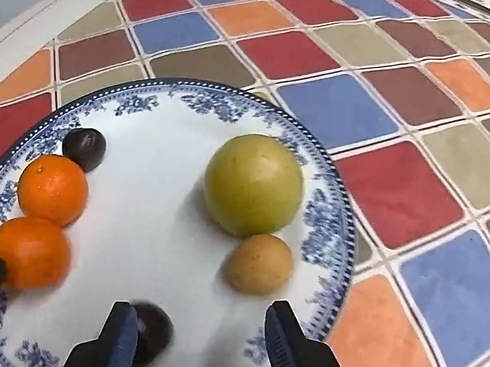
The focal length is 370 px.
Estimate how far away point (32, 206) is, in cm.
18.2
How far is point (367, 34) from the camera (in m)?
0.301
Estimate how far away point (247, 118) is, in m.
0.226
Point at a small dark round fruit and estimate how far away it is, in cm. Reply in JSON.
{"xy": [83, 147], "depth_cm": 20.7}
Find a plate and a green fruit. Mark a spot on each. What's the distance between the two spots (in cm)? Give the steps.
Plate: pixel (143, 239), depth ~ 19.3 cm
Green fruit: pixel (253, 176), depth ~ 16.2 cm
Offset in the image plane ~ 6.1 cm
Depth offset = 19.3 - 16.2 = 3.1 cm
Distance = sqrt(offset in the image plane**2 + depth offset**2) = sqrt(6.1**2 + 3.1**2) = 6.8 cm
